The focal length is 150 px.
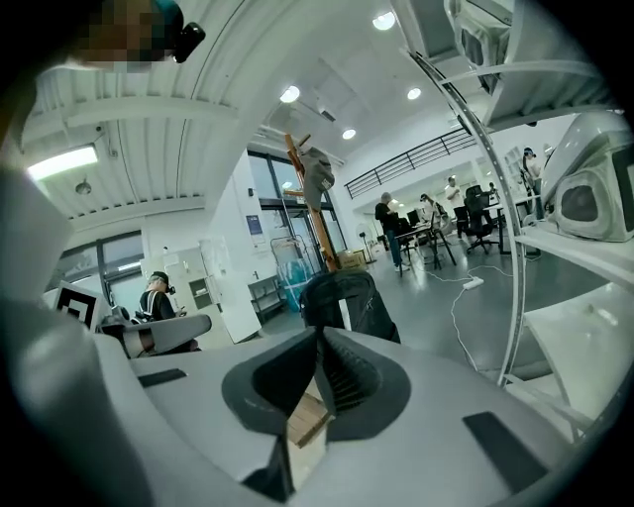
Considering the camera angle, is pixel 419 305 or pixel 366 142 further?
pixel 366 142

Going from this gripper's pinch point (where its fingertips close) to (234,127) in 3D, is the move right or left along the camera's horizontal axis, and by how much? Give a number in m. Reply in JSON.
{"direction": "left", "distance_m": 0.864}

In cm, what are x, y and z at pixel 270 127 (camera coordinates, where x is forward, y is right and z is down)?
(363.8, -145.2, -386.7)

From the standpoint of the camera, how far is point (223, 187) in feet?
6.619

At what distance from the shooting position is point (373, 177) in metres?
5.495

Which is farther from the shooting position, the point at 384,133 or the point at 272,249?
the point at 384,133

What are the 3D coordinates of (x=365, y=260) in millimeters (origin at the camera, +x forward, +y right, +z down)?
(5109, 1622, 235)

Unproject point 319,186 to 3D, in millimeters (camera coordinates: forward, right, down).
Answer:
(522, 3, -248)

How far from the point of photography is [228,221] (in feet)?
8.684

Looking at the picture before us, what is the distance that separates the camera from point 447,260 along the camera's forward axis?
2.190 meters

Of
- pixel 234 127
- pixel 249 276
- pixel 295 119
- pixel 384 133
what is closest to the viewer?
pixel 234 127

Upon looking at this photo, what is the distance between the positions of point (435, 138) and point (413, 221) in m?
3.389

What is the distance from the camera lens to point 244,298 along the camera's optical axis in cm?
225.6

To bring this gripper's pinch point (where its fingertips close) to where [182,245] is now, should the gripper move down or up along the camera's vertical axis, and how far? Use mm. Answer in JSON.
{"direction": "up", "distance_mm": 202}

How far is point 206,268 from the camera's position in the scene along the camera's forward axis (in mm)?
1933

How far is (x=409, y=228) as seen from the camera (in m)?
2.467

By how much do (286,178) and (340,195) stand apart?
237.2cm

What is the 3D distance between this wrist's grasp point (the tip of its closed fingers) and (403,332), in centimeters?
148.3

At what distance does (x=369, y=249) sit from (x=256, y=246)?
12.699 ft

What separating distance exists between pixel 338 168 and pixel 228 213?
551.2cm

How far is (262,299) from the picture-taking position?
2.817 meters

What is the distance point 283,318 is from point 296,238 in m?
2.225

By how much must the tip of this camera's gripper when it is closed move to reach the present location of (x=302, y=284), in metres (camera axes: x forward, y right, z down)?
(2.487, -0.276, 0.484)

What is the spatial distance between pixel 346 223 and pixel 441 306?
189.73 inches

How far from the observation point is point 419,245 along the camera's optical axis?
2638 millimetres

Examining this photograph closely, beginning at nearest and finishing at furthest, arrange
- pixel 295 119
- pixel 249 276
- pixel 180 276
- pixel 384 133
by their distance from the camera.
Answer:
pixel 180 276, pixel 249 276, pixel 295 119, pixel 384 133

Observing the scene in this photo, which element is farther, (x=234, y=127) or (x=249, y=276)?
(x=249, y=276)
